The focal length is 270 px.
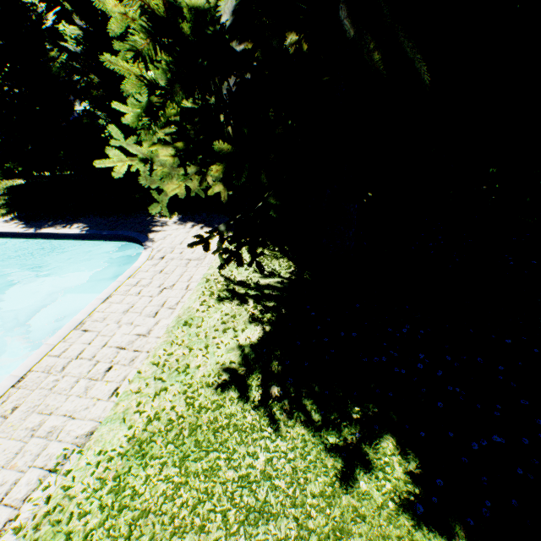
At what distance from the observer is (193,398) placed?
16.0 feet

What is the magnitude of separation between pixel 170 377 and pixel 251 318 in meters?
2.13

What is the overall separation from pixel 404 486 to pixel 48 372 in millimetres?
6766

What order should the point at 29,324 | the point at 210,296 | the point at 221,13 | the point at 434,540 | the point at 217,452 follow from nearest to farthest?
the point at 221,13
the point at 434,540
the point at 217,452
the point at 210,296
the point at 29,324

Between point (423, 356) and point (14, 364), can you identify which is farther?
point (14, 364)

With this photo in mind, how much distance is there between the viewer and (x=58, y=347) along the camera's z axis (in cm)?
622

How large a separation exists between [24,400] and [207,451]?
3.85 meters

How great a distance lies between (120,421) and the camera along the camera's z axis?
4.65 meters

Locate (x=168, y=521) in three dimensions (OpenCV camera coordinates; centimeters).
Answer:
(-129, 318, 343)

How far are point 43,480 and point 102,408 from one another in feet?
3.67

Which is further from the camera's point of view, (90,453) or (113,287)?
(113,287)

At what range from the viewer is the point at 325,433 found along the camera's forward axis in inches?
165

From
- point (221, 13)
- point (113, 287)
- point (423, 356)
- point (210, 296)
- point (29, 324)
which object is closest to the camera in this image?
point (221, 13)

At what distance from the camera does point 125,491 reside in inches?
149

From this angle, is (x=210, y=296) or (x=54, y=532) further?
(x=210, y=296)

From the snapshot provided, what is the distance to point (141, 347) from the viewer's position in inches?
237

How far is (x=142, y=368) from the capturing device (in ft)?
18.2

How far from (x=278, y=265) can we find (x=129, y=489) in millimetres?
6000

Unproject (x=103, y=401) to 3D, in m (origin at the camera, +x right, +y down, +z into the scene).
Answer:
(-3.08, 2.41, 4.99)

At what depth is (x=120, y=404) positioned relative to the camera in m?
4.91

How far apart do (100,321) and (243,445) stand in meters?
4.93

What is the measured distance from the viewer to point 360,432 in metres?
4.16

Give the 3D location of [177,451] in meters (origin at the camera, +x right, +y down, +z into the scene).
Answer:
(-1.43, 2.80, 4.18)
